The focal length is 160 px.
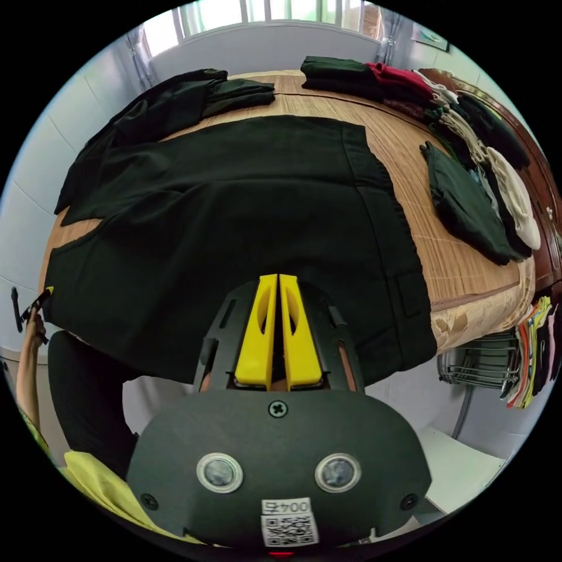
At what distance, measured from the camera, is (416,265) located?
5.55 inches

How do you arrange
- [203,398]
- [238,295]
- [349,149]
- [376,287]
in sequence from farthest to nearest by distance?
[349,149], [376,287], [238,295], [203,398]

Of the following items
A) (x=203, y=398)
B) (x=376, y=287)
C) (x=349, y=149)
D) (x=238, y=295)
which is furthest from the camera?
(x=349, y=149)

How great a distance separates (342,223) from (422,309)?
0.409 ft

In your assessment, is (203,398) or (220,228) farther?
(220,228)

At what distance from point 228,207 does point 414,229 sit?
0.781ft

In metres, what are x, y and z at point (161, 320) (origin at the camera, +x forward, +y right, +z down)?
(0.138, -0.122, 0.035)

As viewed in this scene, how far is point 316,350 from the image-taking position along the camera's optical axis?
0.069 m

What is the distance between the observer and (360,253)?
0.472ft

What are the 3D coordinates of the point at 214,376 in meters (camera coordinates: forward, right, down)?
(0.058, -0.028, 0.037)

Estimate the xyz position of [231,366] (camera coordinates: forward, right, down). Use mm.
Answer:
(62, -21, 34)

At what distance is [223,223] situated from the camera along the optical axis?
153mm

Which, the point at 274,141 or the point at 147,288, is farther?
the point at 274,141

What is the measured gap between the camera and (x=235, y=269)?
0.145 m

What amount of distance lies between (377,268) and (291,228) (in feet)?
0.303

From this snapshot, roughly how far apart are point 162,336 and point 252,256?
0.123 metres

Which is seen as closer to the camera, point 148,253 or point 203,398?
point 203,398

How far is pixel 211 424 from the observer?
1.53 inches

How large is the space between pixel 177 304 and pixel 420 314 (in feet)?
0.814

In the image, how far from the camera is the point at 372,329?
0.436ft

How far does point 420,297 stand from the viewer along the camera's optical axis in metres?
0.134

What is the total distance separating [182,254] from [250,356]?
13.5 centimetres

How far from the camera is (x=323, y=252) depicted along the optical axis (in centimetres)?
14.4
